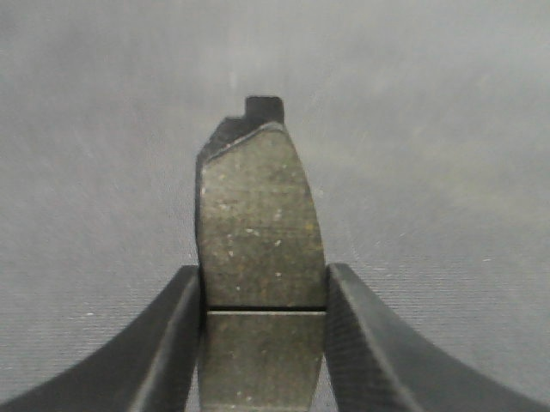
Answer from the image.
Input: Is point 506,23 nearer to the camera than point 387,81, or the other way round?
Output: The nearer one is point 387,81.
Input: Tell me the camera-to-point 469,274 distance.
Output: It's 33.8cm away.
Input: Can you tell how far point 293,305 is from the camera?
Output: Roughly 11.2cm.
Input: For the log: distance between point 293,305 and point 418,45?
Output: Estimated: 45.3cm.
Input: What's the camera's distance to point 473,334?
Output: It's 31.4cm away.
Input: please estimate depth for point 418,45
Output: It's roughly 48.6cm from the lens.
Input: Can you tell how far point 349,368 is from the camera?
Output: The camera is 9.0cm from point 349,368.
